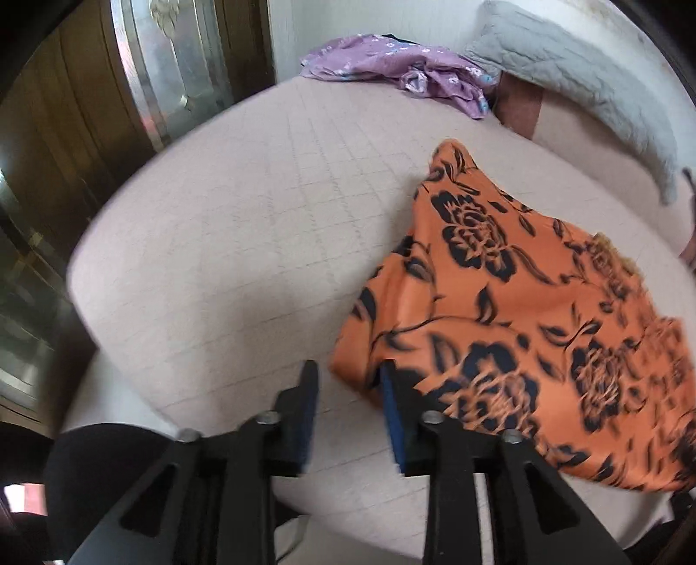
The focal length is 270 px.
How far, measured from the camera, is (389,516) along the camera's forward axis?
10.7cm

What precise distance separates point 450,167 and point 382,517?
0.789ft

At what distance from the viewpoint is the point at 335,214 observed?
195 millimetres

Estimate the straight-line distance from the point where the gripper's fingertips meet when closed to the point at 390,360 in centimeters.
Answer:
3.1

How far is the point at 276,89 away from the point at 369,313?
51.6 cm

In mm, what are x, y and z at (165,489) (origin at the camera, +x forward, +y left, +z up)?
(46, 50, -51)

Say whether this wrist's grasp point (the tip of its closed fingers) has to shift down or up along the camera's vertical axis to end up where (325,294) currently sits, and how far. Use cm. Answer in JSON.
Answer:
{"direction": "up", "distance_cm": 3.8}

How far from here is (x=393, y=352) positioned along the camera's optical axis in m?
0.111

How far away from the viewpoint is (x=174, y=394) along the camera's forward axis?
12.6 cm

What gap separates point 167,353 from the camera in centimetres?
13.8

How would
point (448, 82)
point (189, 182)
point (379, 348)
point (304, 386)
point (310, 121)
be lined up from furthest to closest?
point (448, 82), point (310, 121), point (189, 182), point (379, 348), point (304, 386)

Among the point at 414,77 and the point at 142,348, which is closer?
the point at 142,348

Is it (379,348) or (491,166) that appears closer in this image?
(379,348)

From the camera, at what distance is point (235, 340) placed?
14.5 centimetres

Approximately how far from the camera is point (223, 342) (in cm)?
14.4

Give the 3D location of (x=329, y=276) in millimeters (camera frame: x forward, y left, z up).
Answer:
(167, 12, 15)

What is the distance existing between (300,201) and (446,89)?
449 mm

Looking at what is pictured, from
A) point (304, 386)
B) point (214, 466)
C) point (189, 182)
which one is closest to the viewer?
point (214, 466)

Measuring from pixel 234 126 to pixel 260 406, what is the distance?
1.196 feet

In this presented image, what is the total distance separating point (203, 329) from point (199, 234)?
86 millimetres

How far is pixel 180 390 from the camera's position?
0.420 ft

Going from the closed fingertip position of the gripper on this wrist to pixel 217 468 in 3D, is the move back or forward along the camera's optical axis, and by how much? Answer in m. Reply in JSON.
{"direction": "back", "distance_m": 0.069}

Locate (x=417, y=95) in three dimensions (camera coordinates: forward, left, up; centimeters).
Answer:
(36.1, -12.2, 36.5)

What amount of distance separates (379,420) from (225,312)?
0.110 meters

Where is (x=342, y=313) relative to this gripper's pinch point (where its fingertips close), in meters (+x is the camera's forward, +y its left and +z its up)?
(0.024, 0.003, 0.028)

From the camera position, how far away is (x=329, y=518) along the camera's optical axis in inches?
4.11

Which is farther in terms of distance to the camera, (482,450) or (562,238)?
(562,238)
